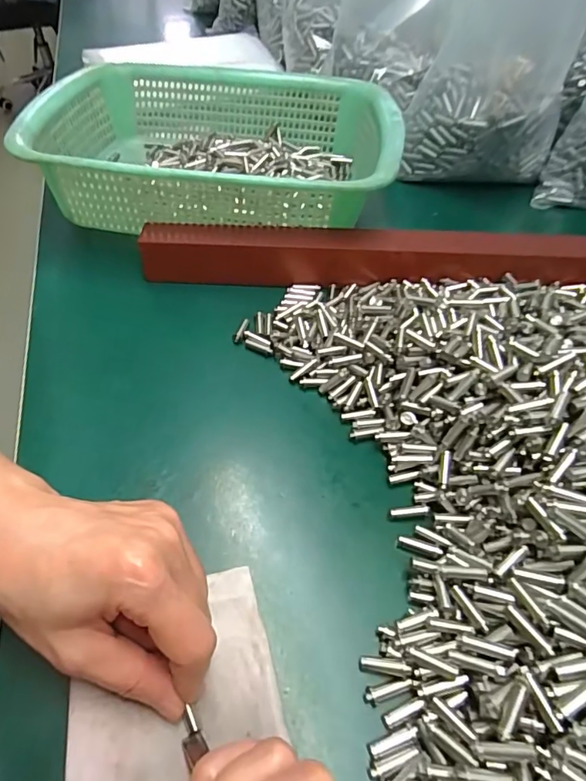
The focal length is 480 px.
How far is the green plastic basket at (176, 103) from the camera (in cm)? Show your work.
Endpoints: (5, 148), (403, 148)
True span ~ 35.8 cm
Span in pixels = 403 - 5 = 398 px
Distance = focal length * true span / span in pixels = 480 * 35.8 / 398 = 43.2 cm
